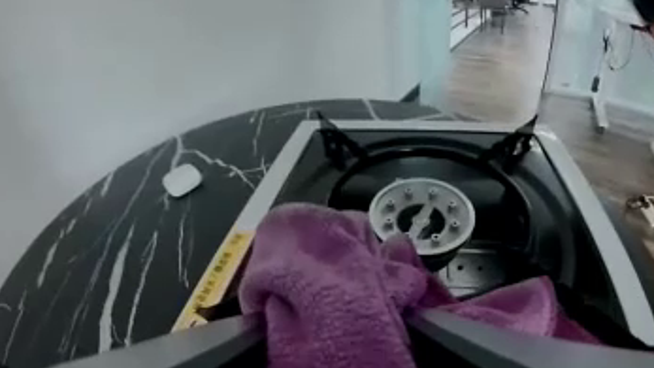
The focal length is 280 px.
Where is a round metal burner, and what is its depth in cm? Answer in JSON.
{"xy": [421, 208], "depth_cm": 19.0}
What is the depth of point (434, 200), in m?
0.19
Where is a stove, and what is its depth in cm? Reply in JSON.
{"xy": [496, 204], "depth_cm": 17.5}
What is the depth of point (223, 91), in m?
0.82
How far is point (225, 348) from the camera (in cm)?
7.4
